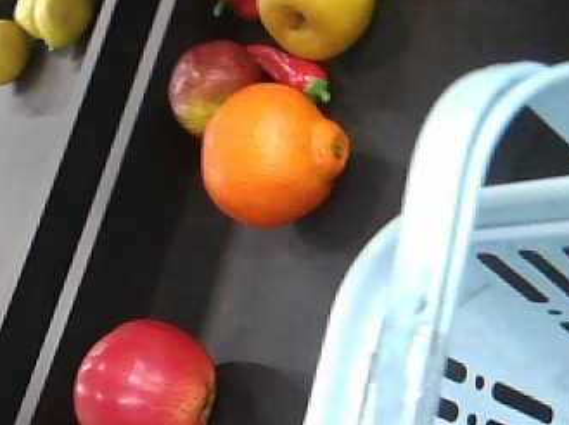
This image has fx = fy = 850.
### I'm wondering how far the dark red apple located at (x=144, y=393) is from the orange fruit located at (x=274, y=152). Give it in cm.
17.1

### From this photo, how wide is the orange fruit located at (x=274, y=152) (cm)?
9.1

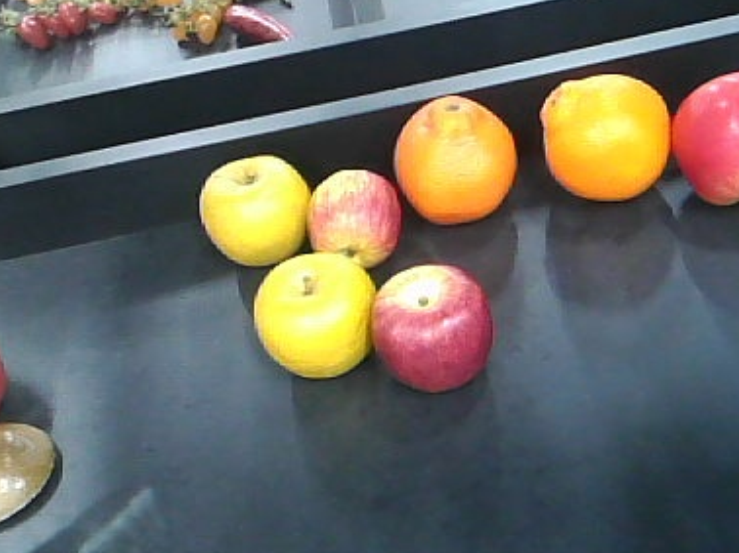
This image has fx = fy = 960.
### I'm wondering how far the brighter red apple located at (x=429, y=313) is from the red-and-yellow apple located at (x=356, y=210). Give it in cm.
12.6

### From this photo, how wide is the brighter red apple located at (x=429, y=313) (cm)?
7.5

